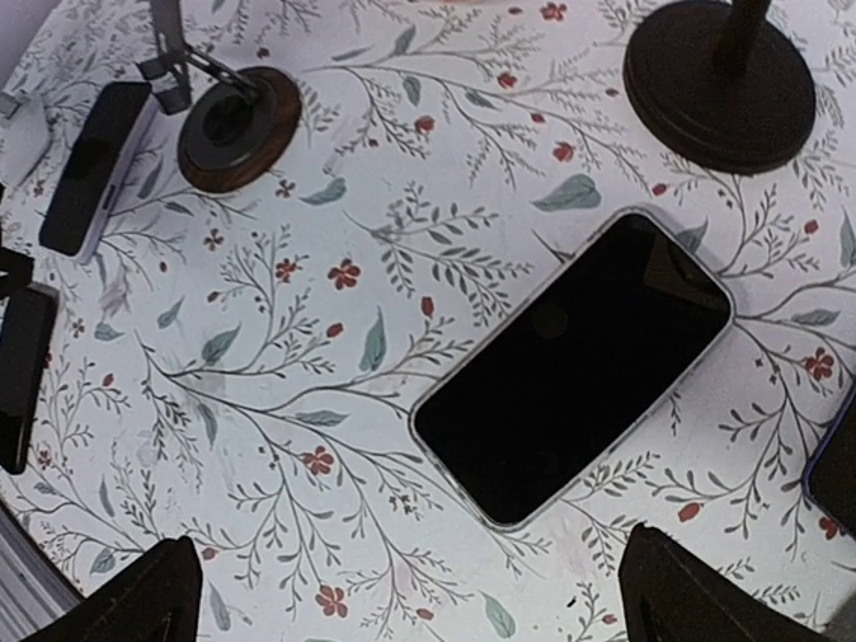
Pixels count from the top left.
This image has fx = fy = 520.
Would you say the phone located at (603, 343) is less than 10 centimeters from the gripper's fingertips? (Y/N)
N.
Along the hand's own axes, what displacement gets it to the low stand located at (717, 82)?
16.3 centimeters to the right / 10.1 centimeters up / 18.1 centimeters forward.
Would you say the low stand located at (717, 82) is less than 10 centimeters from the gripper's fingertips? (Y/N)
N.
